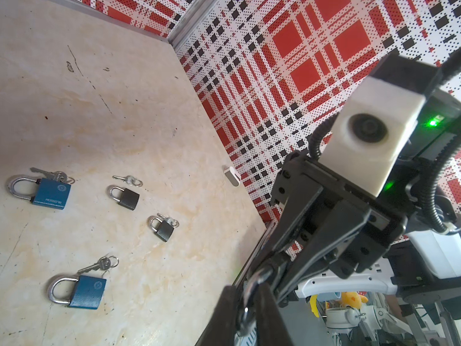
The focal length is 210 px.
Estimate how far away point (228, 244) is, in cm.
56.3
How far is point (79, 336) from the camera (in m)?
0.27
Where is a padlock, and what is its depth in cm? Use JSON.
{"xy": [88, 288], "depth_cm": 28.7}
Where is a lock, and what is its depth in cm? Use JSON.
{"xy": [52, 194], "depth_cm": 29.4}
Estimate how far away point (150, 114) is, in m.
0.52
